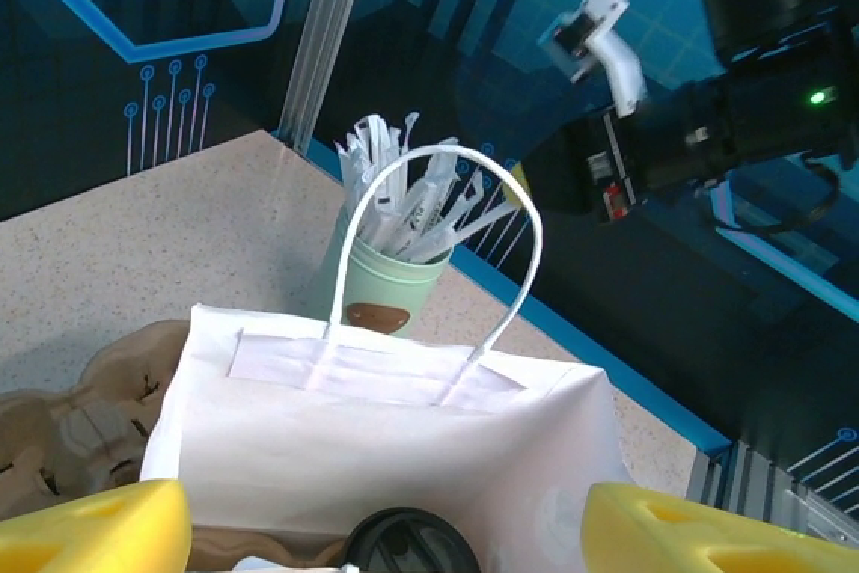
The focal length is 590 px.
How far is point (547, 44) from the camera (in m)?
0.368
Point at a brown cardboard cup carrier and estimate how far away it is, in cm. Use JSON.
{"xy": [14, 447], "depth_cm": 37.5}
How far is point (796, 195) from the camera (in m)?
0.575
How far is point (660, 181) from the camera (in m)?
0.359
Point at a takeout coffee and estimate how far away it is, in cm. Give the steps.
Location: (412, 546)
Opposite edges: (348, 537), (467, 544)
Span in the image = √((467 - 348)² + (544 - 537)²) = 119 px
Actual span ≈ 7.4 cm
Depth = focal length × actual span / span in the image = 590 × 7.4 / 119 = 36.7 cm
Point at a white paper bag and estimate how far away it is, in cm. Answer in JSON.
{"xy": [377, 433], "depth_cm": 32.8}
